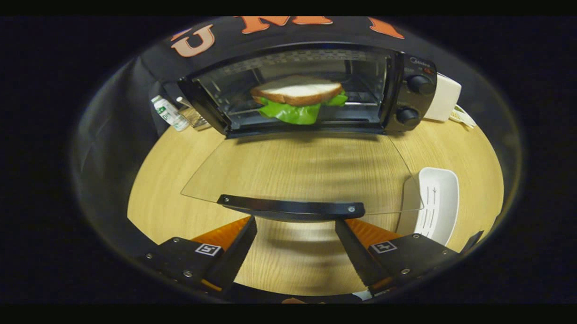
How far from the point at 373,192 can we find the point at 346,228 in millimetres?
125

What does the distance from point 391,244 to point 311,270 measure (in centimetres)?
16.6

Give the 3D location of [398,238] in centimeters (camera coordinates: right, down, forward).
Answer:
(7.5, 6.0, 7.2)

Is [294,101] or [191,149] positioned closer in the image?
[294,101]

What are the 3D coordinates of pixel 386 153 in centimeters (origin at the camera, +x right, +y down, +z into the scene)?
(16.9, -1.9, 22.7)

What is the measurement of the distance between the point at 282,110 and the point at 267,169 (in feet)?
0.422

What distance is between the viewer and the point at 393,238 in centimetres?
7.9

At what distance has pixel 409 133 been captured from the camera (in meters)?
0.229

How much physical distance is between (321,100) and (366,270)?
0.212 m

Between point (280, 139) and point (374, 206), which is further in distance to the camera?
point (280, 139)

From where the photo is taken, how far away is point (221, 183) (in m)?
0.293

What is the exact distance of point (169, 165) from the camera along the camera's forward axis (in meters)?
0.399

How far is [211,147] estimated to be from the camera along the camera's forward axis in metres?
0.376

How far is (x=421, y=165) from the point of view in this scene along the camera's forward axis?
0.196 metres

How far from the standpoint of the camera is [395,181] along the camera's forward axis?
0.661 ft

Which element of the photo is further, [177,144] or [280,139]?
[177,144]

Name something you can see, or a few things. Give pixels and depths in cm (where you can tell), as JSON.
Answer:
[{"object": "black toaster oven", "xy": [404, 92], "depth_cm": 13.4}, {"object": "wooden table", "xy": [163, 179], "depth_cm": 37.4}, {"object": "white tray", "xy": [437, 204]}, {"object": "green label", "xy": [170, 114], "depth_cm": 46.3}, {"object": "black door handle", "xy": [291, 208]}, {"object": "white box", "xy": [445, 98]}]

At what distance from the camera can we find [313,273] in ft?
0.546
